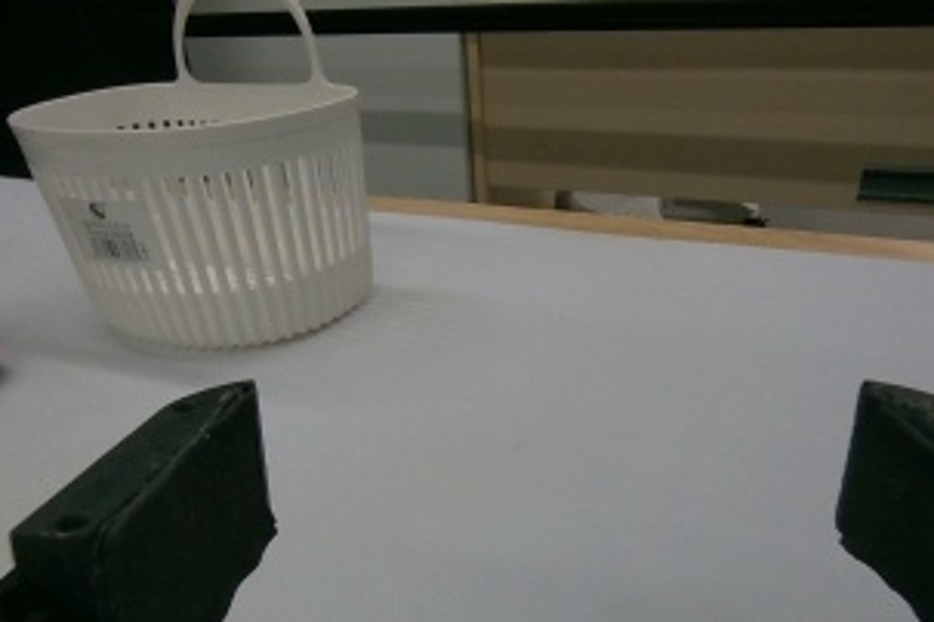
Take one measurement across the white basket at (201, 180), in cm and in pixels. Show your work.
Actual span ≈ 13.8 cm
Edge pixels: (69, 246), (355, 115)
Span in pixels = √((355 − 69)² + (246 − 115)²) = 315 px
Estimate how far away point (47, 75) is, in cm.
139.2
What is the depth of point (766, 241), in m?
0.45
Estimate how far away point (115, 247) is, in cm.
28.1
